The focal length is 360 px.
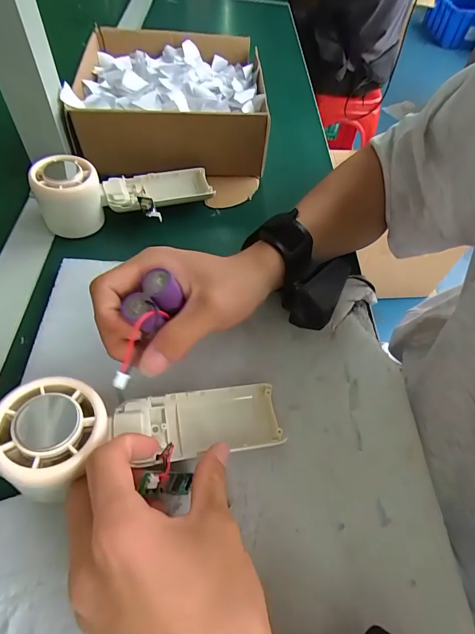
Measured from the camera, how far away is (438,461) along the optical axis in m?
0.265

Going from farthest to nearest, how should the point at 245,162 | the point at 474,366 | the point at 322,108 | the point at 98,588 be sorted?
the point at 322,108
the point at 245,162
the point at 474,366
the point at 98,588

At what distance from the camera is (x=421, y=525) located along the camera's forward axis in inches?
8.72

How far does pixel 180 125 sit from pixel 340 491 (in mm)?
352

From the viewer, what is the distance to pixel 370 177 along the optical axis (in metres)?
0.339

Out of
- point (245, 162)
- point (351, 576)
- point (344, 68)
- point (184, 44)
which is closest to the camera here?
point (351, 576)

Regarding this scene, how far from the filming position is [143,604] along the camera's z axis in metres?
0.135

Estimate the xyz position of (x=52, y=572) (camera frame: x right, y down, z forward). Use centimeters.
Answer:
(-10.0, 13.9, 19.6)

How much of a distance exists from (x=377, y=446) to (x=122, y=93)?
1.336 ft

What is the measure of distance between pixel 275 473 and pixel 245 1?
3.440 ft

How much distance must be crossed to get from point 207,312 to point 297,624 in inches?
6.86

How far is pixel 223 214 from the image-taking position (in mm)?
387

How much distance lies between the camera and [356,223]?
33.2 centimetres

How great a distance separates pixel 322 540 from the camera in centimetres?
21.6

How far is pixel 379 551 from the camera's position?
0.214 metres

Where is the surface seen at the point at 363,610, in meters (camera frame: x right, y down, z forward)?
(0.069, 0.162, 0.199)

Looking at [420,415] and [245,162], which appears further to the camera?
[245,162]

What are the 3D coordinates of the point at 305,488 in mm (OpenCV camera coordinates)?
(44, 111, 232)

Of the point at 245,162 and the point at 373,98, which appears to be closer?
the point at 245,162

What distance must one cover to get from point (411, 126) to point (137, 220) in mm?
256

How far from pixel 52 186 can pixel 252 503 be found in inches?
11.64

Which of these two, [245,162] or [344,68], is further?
[344,68]

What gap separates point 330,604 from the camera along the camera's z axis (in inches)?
7.83
